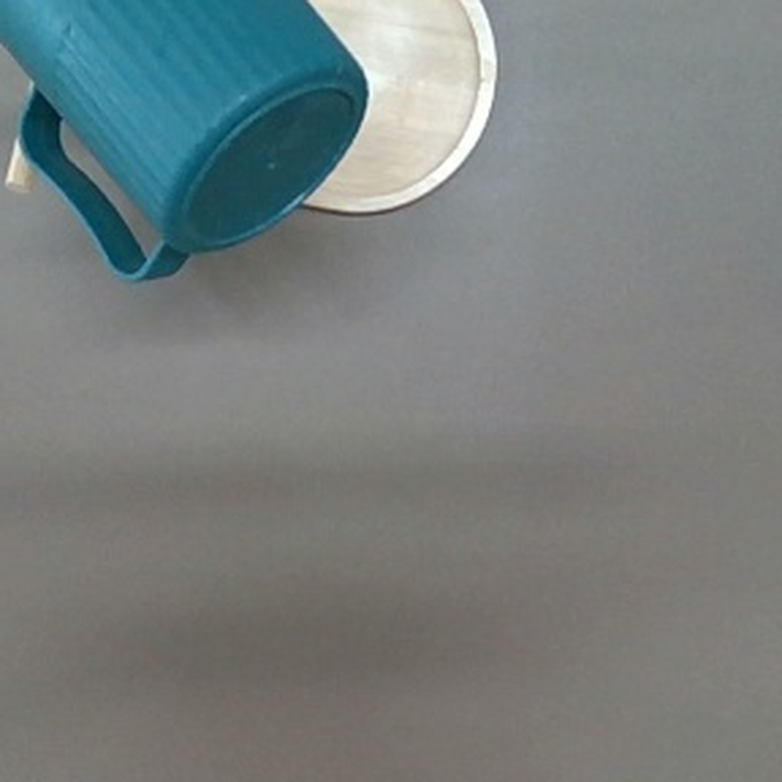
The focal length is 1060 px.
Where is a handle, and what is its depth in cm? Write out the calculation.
Pixel: (107, 237)
Edges: (21, 120), (162, 275)
Apparent size = sqrt((162 - 21)^2 + (275 - 120)^2) = 210 px
Physical size ≈ 7.1 cm
Distance from the camera = focal length * physical size / apparent size = 1060 * 7.1 / 210 = 35.8 cm
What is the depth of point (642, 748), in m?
0.62
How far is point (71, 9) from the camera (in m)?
0.28
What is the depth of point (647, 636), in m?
0.60
